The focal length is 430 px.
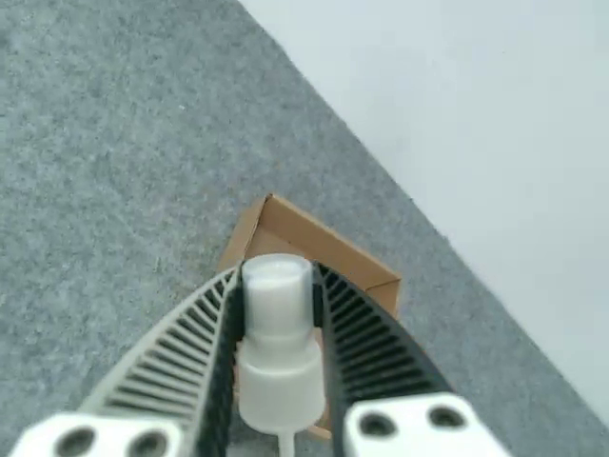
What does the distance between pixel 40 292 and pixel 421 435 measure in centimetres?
26.6

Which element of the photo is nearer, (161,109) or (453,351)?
(161,109)

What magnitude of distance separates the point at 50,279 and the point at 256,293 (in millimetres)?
206

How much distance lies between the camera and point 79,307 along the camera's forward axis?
10.79 inches

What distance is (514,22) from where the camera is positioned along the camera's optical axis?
0.359m

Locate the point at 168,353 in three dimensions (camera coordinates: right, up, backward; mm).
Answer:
(-29, -26, -93)

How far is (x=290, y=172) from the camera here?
1.313 ft

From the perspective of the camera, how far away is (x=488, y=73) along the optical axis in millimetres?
393

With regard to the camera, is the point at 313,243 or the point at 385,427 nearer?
the point at 385,427

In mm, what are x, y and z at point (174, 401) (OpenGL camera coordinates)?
(-24, -32, -82)

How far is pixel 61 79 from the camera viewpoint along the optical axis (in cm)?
30.1

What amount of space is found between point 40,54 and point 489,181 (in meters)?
0.427

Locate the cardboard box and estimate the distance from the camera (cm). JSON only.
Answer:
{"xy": [318, 250], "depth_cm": 37.6}

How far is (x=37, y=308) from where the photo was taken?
26.3 centimetres

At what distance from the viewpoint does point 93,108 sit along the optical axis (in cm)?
30.8

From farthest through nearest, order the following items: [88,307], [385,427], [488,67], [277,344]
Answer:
1. [488,67]
2. [88,307]
3. [277,344]
4. [385,427]

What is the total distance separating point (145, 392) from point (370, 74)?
0.416 meters

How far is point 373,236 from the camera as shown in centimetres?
44.9
